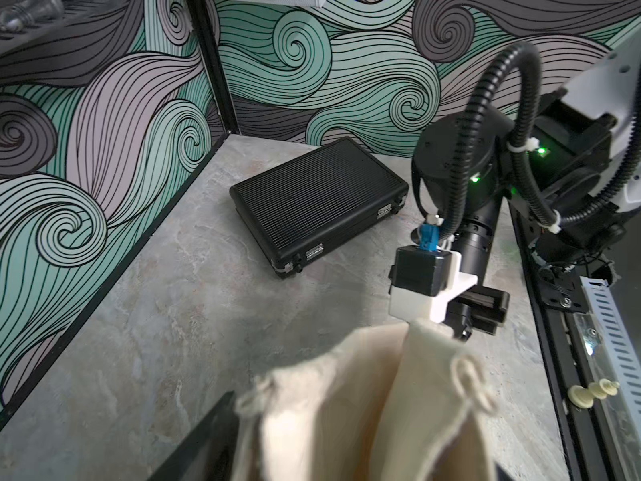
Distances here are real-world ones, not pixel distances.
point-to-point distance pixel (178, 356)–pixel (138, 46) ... 20.6 in
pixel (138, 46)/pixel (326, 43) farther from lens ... pixel (326, 43)
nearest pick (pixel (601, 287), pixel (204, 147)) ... pixel (601, 287)
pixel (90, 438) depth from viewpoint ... 13.9 in
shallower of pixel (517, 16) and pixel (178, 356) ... pixel (178, 356)
